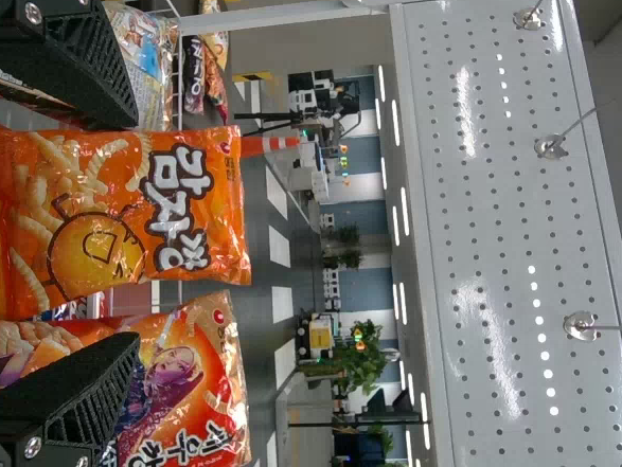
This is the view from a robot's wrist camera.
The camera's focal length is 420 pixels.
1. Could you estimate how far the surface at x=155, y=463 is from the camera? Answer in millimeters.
It's about 351 millimeters away.
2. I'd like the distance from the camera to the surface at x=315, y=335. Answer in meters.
Estimated at 7.295 meters.
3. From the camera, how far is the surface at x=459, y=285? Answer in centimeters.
41.1 centimeters or so.
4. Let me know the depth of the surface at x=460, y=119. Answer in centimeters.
Estimated at 43.2 centimeters.
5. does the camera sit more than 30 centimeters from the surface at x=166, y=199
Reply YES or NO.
YES.
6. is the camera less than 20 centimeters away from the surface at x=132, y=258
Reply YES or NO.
NO.
